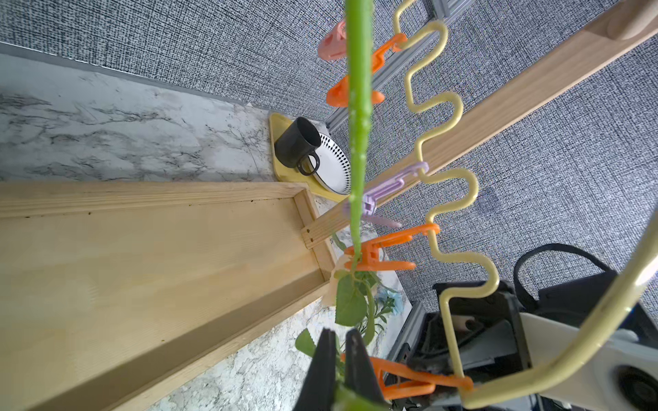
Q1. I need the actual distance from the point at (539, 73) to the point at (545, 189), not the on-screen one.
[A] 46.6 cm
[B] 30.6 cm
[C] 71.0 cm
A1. A

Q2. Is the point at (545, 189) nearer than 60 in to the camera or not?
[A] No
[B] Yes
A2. B

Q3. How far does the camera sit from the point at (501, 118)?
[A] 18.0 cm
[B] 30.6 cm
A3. B

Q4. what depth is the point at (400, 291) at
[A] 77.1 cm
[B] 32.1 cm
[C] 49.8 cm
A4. A

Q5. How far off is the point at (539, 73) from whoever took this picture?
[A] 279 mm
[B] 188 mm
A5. A

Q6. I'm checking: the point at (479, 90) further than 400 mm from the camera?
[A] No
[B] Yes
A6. B

